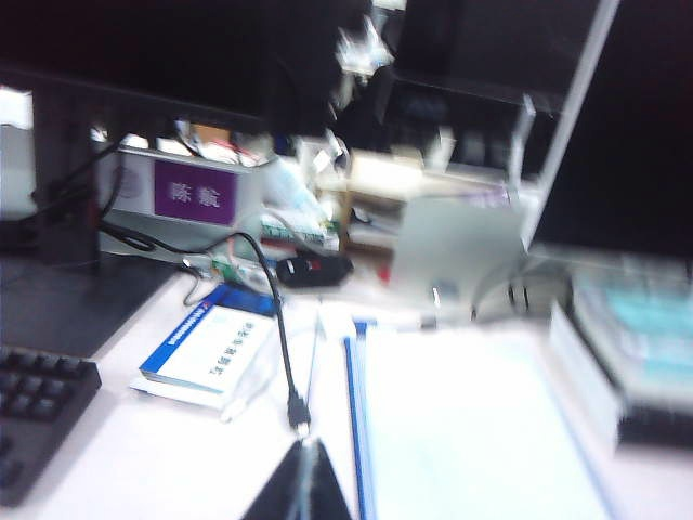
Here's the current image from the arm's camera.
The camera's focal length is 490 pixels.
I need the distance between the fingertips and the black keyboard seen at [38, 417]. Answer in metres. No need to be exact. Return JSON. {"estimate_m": 0.42}
